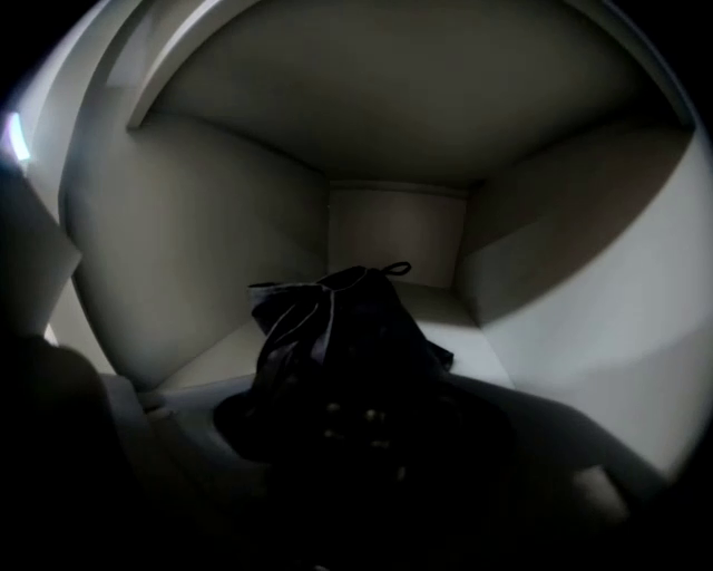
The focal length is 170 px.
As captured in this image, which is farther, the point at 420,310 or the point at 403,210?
the point at 403,210

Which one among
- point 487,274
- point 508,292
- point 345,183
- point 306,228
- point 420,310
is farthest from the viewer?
point 345,183

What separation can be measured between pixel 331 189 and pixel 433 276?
296 millimetres

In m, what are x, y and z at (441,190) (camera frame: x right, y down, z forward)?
(0.165, -0.185, 0.284)

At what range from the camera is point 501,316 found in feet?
0.51

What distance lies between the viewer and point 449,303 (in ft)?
0.89

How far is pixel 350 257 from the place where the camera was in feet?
1.26

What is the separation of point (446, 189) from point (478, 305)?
0.23 meters

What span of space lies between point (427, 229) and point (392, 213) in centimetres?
7.8

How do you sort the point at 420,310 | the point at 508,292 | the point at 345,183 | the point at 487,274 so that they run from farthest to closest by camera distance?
the point at 345,183
the point at 420,310
the point at 487,274
the point at 508,292

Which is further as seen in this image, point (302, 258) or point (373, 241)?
point (373, 241)

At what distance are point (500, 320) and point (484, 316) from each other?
0.04 meters

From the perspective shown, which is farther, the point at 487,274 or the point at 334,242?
the point at 334,242

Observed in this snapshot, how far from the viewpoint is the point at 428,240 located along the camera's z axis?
1.078 feet

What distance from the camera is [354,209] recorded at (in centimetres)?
34.7

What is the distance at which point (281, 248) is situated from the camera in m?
0.24

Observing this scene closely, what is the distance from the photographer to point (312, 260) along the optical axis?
0.33 meters

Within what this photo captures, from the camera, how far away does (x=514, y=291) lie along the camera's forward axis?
137 millimetres

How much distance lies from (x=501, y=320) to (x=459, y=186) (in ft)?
0.81

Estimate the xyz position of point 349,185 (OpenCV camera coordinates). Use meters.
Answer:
(-0.017, -0.214, 0.333)

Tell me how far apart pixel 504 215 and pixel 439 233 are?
16.1cm

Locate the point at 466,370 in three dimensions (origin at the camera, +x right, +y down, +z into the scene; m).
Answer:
(0.103, 0.082, 0.133)

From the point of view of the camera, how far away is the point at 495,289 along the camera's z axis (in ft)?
0.57
